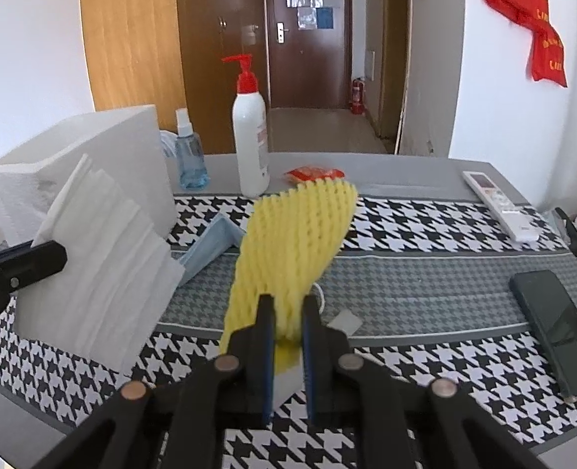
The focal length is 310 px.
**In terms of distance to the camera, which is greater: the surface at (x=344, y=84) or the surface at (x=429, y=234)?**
surface at (x=344, y=84)

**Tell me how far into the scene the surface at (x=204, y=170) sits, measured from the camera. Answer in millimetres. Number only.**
468

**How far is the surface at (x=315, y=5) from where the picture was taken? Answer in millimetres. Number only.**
2875

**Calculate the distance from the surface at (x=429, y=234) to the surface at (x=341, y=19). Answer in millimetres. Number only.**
3684

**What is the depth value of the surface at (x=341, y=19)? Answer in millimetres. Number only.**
2955

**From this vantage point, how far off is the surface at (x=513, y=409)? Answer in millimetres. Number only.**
167

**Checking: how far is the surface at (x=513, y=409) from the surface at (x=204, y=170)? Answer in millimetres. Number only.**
503

